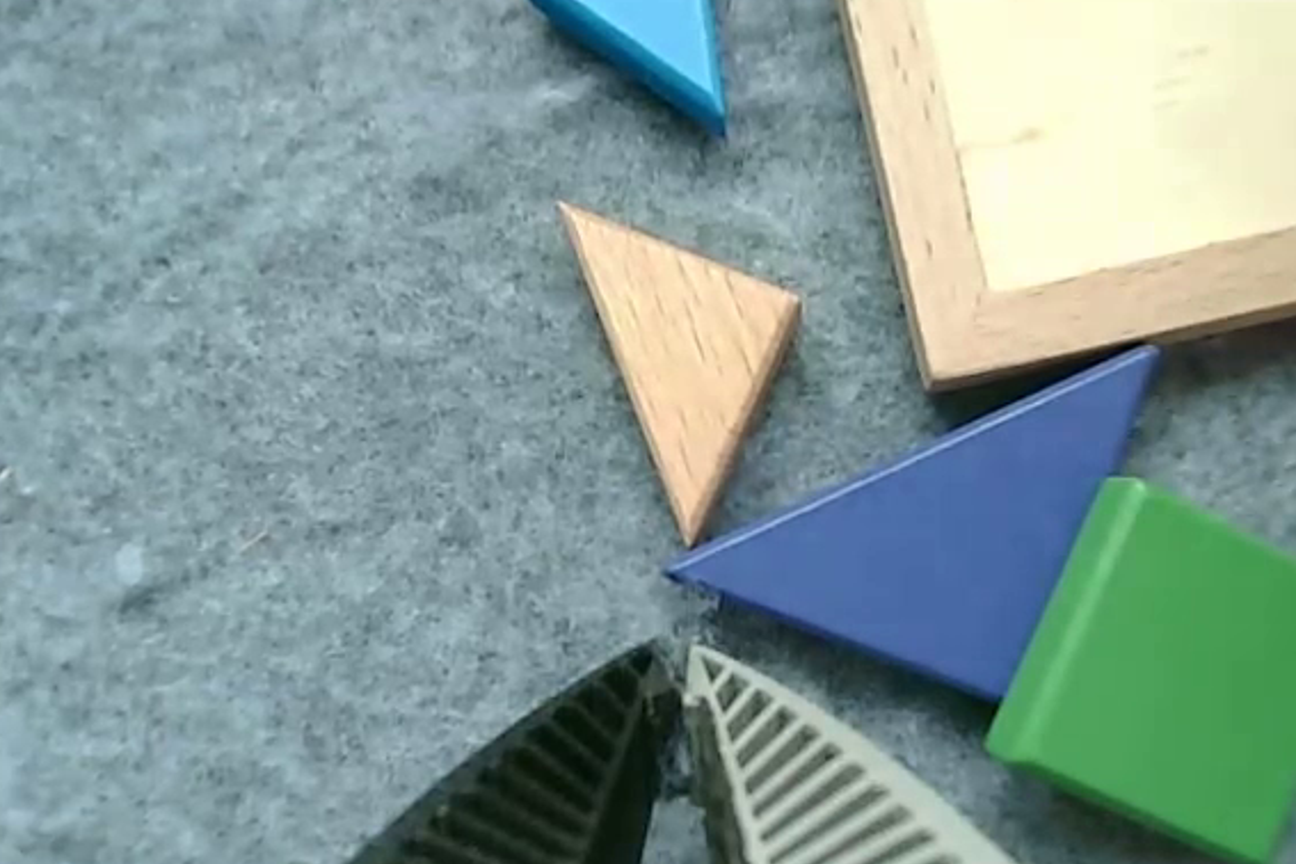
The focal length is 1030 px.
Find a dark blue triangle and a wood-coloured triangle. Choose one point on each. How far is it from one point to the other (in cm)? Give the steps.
Dark blue triangle: pixel (945, 540), depth: about 12.6 cm
Wood-coloured triangle: pixel (689, 355), depth: about 13.2 cm
Gap across the image: about 3.9 cm
Depth gap = 13.2 - 12.6 = 0.6 cm
Distance = sqrt(gap across the image^2 + depth gap^2) = sqrt(3.9^2 + 0.6^2) = 3.9 cm
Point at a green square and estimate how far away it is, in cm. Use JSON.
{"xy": [1178, 673], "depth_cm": 11.8}
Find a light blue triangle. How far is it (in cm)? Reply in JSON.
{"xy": [643, 21], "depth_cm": 13.6}
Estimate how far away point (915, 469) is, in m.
0.127
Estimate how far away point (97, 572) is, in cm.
14.4
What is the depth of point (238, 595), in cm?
14.2
